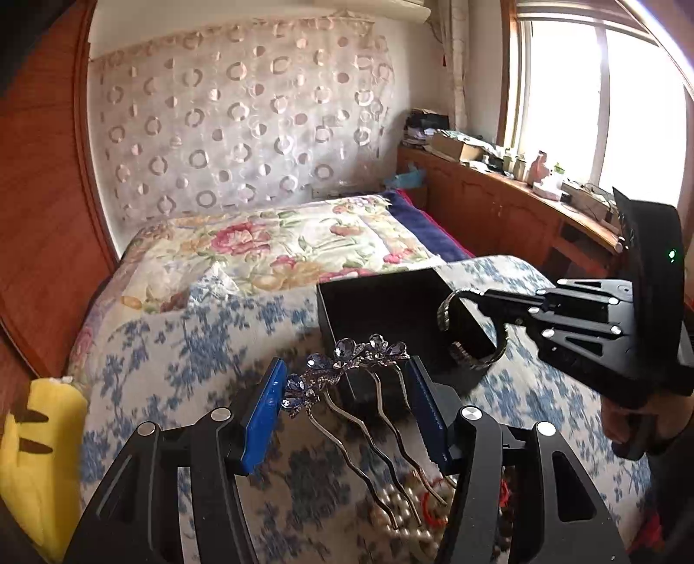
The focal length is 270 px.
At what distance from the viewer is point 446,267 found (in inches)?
15.07

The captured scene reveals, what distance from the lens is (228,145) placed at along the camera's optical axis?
1.557 meters

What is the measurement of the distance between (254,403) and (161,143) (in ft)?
6.905

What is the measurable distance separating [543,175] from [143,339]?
1.792 m

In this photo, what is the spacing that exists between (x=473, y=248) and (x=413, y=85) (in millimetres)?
1480

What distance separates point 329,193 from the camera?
205.8 cm

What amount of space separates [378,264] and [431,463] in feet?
2.512

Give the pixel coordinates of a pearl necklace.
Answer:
(403, 508)

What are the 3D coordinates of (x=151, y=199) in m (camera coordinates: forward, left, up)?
(1.520, 1.471, 0.719)

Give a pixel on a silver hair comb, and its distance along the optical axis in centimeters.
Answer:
(381,345), 13.5 centimeters

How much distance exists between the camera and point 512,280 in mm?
367

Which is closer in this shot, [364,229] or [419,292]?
[419,292]

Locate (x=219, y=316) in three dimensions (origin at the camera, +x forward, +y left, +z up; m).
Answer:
(0.293, 0.152, -0.025)

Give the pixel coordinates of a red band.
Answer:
[433,506]

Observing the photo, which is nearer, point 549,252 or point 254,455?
point 254,455

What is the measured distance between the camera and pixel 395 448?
0.608 ft

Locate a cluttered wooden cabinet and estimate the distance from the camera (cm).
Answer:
[499, 208], 128.5 cm

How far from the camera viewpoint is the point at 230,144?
1555 mm

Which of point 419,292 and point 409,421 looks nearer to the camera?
point 409,421

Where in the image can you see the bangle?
[475,362]

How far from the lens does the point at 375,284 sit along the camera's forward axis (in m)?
0.270

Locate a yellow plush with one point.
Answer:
(39, 456)

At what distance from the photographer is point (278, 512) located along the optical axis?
5.51 inches
